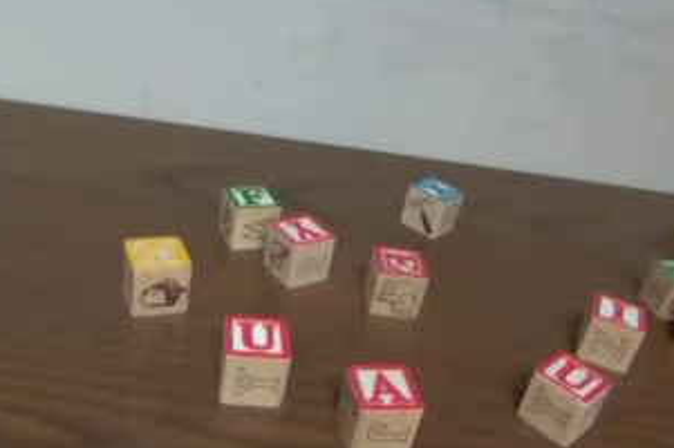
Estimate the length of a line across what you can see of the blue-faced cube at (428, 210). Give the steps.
Physical size ≈ 4.0 cm
Opposite edges: (418, 232), (443, 182)
Size in pixels = √((443 − 418)² + (232 − 182)²) = 56 px
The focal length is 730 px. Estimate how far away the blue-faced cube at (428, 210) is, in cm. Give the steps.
Depth = focal length × physical size / size in pixels = 730 × 4.0 / 56 = 52.1 cm
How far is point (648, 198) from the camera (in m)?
0.668
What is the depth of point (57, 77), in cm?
57.9
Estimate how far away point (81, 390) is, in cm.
33.1
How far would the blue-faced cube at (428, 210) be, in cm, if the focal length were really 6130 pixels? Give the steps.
Depth = focal length × physical size / size in pixels = 6130 × 4.0 / 56 = 437.9 cm
